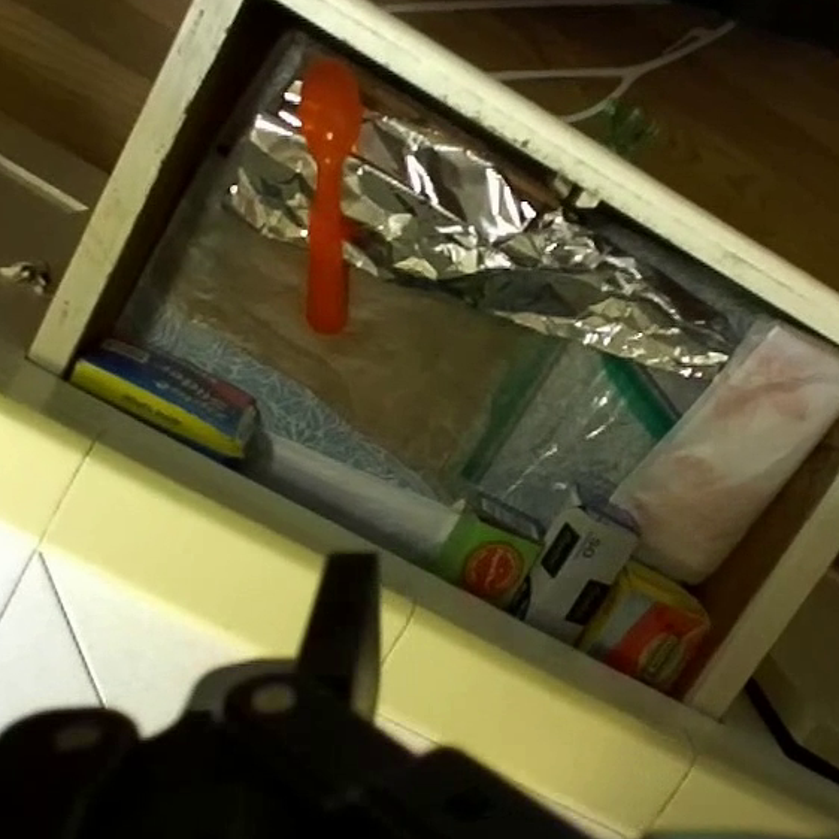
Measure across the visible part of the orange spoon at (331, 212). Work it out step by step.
Physical size ≈ 14.9 cm
Edges: (331, 60), (331, 333)
Size in the image = 333 - 60 = 273 px
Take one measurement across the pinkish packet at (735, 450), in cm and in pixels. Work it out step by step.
Physical size ≈ 7.2 cm
Edges: (686, 410), (781, 488)
Size in the image = √((781 - 686)² + (488 - 410)²) = 123 px
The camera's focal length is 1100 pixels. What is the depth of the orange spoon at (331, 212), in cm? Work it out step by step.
Distance = focal length · physical size / size in the image = 1100 · 14.9 / 273 = 60.0 cm
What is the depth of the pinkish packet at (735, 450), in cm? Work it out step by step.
Distance = focal length · physical size / size in the image = 1100 · 7.2 / 123 = 64.4 cm
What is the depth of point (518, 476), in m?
0.667
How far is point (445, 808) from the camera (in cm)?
9.1
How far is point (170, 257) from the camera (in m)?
0.622
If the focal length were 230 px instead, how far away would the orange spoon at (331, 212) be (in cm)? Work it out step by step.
Distance = focal length · physical size / size in the image = 230 · 14.9 / 273 = 12.6 cm
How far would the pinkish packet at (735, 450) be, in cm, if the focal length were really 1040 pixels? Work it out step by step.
Distance = focal length · physical size / size in the image = 1040 · 7.2 / 123 = 60.9 cm
